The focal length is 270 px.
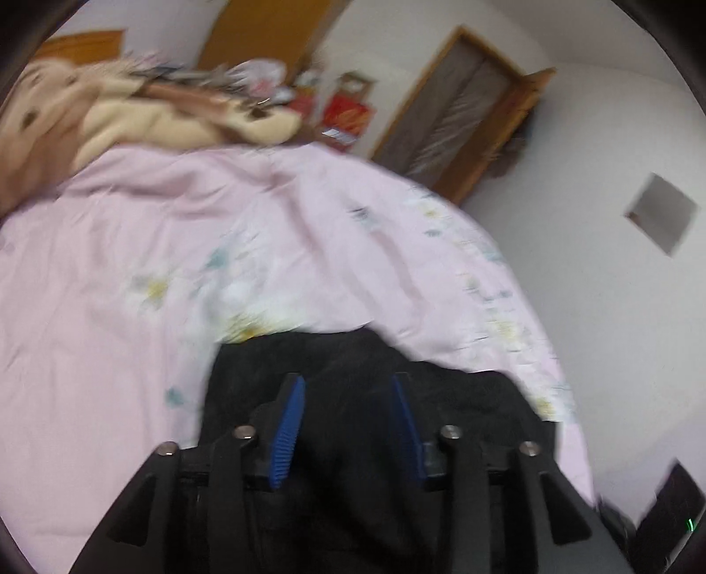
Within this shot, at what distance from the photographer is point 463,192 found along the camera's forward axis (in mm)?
1874

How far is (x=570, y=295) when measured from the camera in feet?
3.618

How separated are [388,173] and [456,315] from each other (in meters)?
0.698

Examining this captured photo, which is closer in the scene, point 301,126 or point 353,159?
point 301,126

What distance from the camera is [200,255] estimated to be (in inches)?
11.89

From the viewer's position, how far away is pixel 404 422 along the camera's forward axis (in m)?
0.085

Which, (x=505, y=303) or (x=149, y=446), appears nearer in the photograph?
(x=149, y=446)

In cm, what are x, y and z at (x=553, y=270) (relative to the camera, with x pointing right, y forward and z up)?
(119.7, 124.9, 22.2)

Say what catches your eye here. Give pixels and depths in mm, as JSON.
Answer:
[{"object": "pink flowered bedsheet", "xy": [176, 247], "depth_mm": 313}]

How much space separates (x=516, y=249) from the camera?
5.211 ft

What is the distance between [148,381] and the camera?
20.1cm

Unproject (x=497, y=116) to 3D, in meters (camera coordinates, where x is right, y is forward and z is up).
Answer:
(1.317, 1.704, 1.706)

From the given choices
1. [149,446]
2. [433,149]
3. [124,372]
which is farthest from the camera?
[433,149]

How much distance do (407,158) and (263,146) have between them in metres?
2.353

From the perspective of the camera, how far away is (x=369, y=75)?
5.642ft

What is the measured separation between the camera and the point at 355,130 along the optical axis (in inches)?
79.12

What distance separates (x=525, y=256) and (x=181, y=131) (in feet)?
6.153

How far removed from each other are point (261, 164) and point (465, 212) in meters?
2.258
